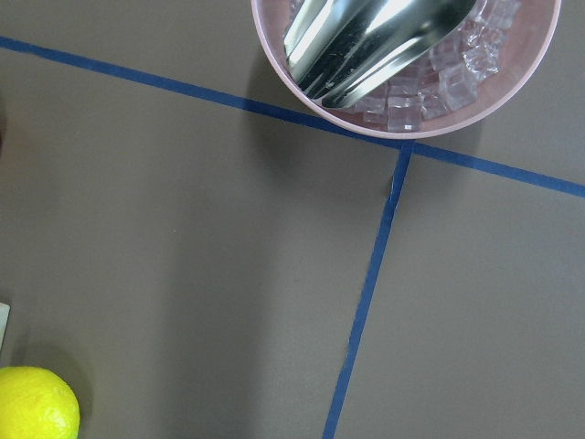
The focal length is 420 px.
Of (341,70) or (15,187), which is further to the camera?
(15,187)

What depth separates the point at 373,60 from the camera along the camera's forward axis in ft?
0.979

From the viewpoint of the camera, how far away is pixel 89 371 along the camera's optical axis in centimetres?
38.3

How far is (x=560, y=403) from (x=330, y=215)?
0.261 m

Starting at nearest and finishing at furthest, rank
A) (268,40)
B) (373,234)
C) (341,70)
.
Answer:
(268,40)
(341,70)
(373,234)

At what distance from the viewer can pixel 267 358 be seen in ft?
1.238

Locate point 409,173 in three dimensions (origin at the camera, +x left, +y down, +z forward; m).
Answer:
(-0.102, -0.039, 0.370)

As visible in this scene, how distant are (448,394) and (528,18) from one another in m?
0.308

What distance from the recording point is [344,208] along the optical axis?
37.3 centimetres

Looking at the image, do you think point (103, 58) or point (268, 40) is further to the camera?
point (103, 58)

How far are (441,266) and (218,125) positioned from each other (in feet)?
0.763

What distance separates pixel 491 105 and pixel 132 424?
0.395 metres

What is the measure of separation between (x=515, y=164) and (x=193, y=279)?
300 millimetres

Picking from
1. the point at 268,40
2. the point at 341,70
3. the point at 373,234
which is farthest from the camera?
the point at 373,234

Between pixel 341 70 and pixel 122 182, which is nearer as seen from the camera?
pixel 341 70

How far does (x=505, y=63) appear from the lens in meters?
0.308

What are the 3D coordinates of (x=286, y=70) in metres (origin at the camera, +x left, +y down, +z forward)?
(0.005, -0.106, 0.305)

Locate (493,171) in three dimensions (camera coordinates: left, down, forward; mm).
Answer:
(-173, -40, 367)

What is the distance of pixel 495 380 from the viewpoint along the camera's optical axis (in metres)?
0.370

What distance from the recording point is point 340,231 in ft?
1.224

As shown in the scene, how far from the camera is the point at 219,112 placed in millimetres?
375

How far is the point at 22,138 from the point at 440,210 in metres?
0.380

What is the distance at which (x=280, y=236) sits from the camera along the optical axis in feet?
1.231
